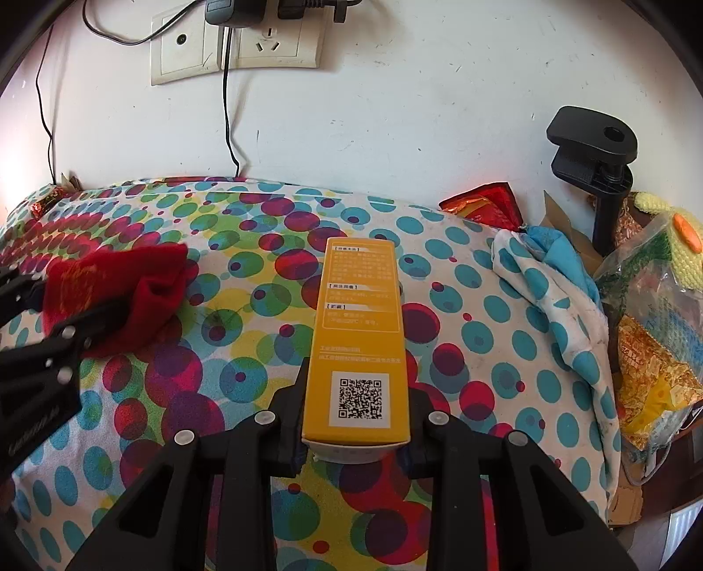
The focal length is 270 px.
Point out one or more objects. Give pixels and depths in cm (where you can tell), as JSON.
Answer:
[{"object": "long yellow box", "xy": [358, 343], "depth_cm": 8.3}, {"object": "crumpled dotted cloth", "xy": [549, 281], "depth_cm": 15.6}, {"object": "red packet", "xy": [488, 207], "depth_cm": 22.4}, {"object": "black clamp", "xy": [598, 163]}]

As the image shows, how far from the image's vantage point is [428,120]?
7.32 inches

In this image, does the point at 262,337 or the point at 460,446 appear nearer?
the point at 460,446

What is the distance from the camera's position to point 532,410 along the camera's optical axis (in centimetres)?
12.5

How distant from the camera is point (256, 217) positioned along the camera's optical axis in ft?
0.658

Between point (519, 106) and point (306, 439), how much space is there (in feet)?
0.902

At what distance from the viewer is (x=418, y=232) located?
0.712 feet

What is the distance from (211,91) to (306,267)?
193mm

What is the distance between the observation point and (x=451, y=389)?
0.431 feet

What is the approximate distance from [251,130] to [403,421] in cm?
25.3

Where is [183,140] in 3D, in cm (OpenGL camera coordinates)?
(-17.0, 16.1, -20.2)

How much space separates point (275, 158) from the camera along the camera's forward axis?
0.734 feet

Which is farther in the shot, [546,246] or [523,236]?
[523,236]

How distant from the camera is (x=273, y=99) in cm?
17.9

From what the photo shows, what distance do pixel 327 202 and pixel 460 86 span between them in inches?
6.21

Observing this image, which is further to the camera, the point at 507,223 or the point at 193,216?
the point at 507,223

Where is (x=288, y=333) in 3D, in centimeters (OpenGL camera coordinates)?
(-3.3, -1.8, -14.1)

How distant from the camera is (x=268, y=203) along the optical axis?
215mm
